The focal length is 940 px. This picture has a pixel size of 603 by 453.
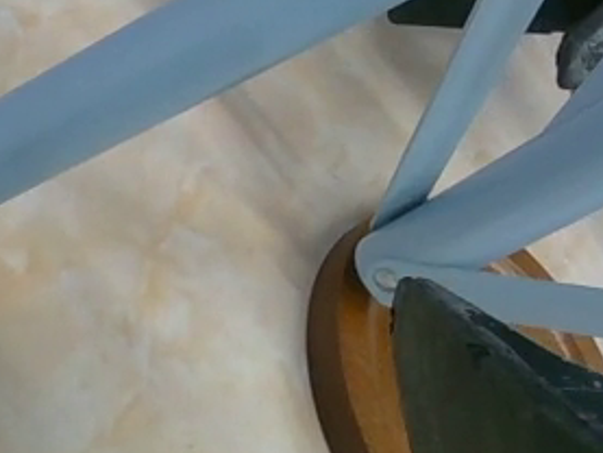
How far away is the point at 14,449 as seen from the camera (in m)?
0.170

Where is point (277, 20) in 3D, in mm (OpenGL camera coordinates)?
(-3, 23, -106)

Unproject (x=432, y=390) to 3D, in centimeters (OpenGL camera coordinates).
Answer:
(1.7, -2.2, -13.5)

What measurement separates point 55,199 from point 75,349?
0.113 ft

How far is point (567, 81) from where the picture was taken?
0.237 m

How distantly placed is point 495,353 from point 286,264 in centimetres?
12.8

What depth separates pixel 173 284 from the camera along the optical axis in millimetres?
213

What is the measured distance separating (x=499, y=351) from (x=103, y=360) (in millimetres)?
99

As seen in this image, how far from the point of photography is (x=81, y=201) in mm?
205

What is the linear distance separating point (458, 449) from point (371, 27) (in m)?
0.213

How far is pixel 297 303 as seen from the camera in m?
0.237

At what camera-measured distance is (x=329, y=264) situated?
0.247 metres

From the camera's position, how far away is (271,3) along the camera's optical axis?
105 mm

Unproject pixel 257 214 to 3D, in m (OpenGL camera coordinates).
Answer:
(-0.012, 0.003, -0.241)

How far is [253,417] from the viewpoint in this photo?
21.2cm

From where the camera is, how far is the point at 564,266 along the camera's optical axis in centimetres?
32.9

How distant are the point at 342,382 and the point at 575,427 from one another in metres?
0.129
